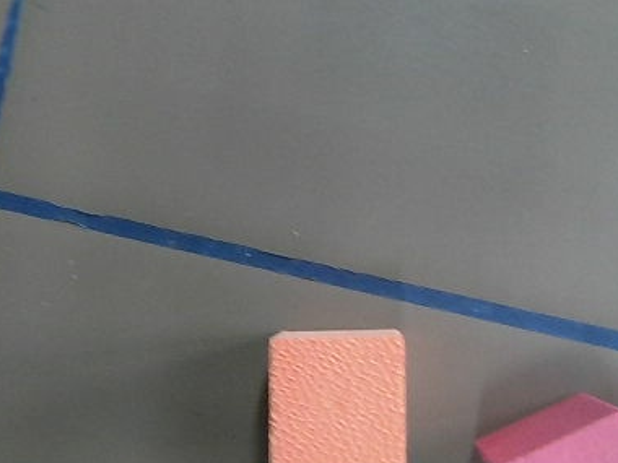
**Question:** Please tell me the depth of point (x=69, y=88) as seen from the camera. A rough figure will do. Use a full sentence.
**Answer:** In camera coordinates, point (x=69, y=88) has a depth of 41 centimetres.

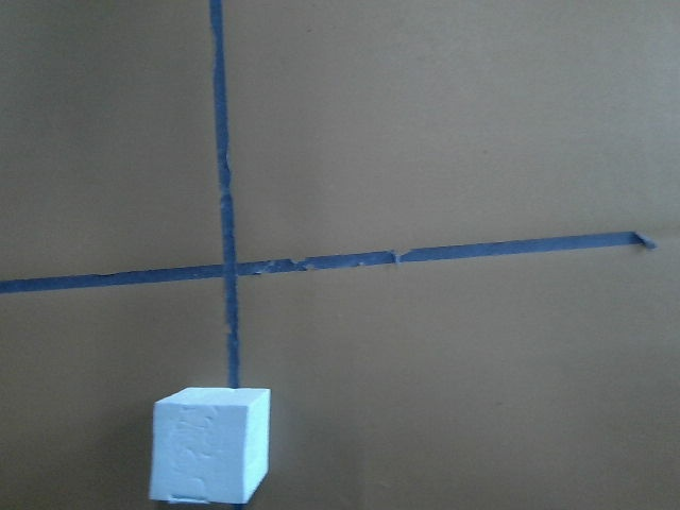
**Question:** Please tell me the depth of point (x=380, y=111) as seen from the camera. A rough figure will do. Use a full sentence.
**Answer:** In camera coordinates, point (x=380, y=111) has a depth of 34 centimetres.

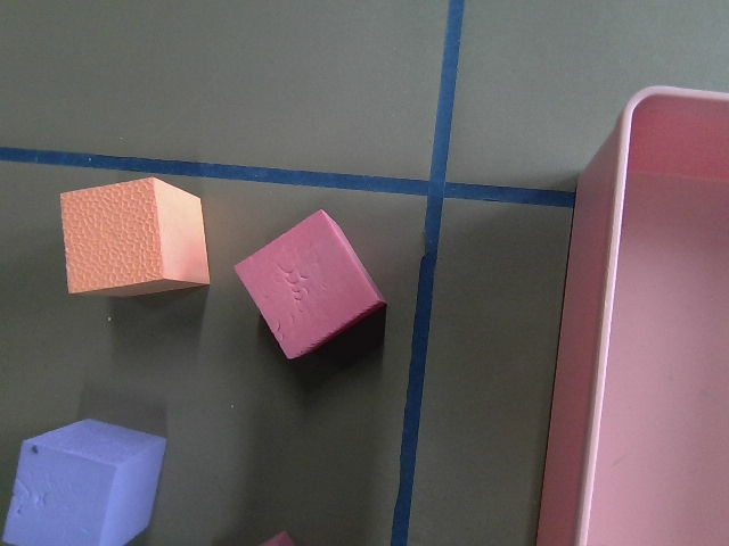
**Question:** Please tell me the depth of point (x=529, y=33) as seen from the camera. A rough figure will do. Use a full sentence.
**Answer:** In camera coordinates, point (x=529, y=33) has a depth of 35 centimetres.

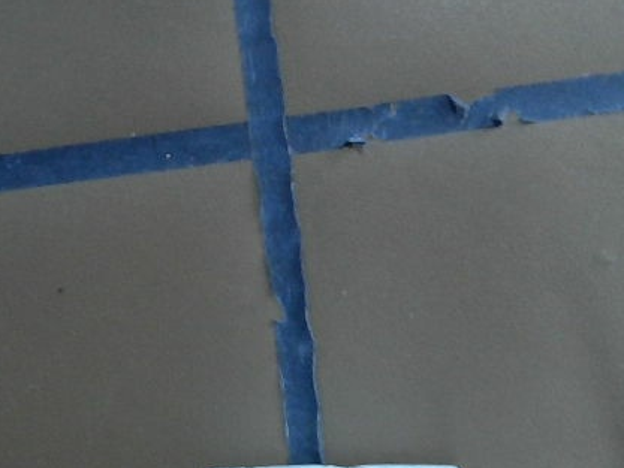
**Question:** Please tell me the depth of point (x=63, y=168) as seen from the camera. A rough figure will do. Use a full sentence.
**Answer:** In camera coordinates, point (x=63, y=168) has a depth of 18 centimetres.

